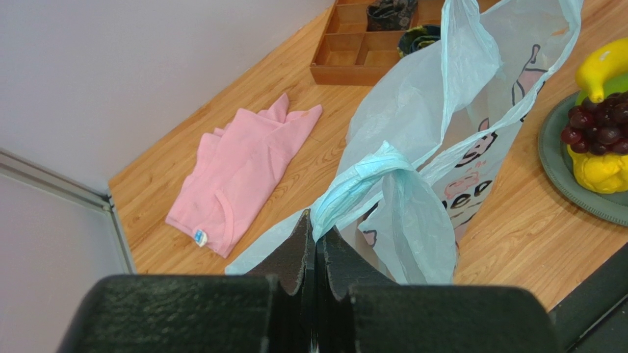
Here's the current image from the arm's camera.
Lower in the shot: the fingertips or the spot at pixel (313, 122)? In the shot, the fingertips appear lower than the spot at pixel (313, 122).
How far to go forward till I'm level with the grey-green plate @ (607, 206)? 14.7 centimetres or so.
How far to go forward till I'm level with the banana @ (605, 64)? 23.7 centimetres or so.
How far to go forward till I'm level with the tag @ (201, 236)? 19.1 centimetres or so.
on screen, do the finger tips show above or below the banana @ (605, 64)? The finger tips appear below the banana @ (605, 64) in the picture.
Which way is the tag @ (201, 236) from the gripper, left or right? Left, that's it.
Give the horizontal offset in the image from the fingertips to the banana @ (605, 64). For the banana @ (605, 64): 31.0 centimetres to the right.
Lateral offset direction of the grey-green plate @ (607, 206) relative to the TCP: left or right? Easy: right.
